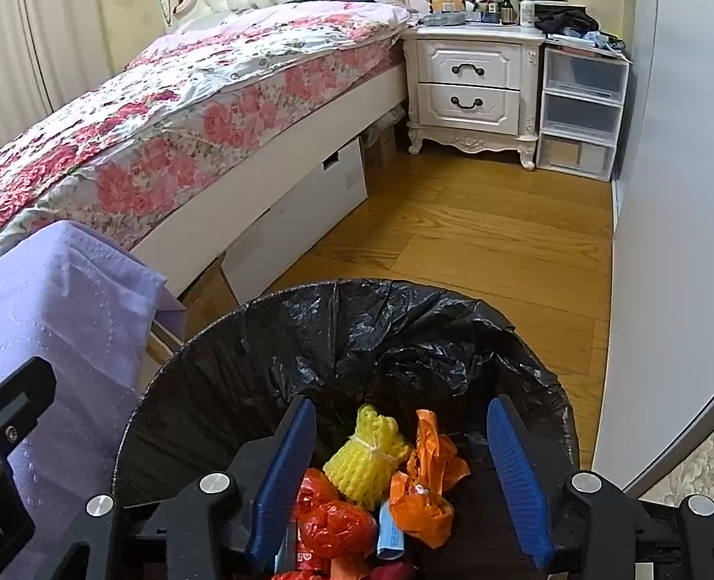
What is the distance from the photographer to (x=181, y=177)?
0.758 m

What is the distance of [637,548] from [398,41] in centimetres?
163.9

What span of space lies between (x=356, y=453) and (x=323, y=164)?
3.498 ft

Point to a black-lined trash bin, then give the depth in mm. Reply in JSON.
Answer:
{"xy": [243, 341], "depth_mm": 288}

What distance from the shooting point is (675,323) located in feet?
1.302

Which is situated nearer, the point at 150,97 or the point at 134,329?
the point at 134,329

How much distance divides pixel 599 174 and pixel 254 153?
4.205 ft

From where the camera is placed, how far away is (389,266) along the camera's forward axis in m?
1.166

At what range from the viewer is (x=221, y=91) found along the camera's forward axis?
30.57 inches

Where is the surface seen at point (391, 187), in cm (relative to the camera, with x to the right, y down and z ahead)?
(12.5, -38.5, 148.6)

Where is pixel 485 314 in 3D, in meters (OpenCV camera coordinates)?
(0.077, 0.014, 0.235)

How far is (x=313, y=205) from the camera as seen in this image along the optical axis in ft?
4.011

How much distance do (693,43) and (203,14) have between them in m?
2.568

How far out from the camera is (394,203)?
1402 mm

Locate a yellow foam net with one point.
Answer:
(368, 463)

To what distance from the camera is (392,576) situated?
0.209m

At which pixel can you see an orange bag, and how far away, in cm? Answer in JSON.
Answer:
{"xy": [423, 492], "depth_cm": 22.5}

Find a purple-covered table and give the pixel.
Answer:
[52,315]

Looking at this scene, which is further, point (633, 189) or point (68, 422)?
point (633, 189)

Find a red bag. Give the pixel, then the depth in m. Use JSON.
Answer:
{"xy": [335, 525], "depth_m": 0.231}

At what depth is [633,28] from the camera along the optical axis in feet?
3.611

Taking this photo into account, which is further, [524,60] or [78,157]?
[524,60]
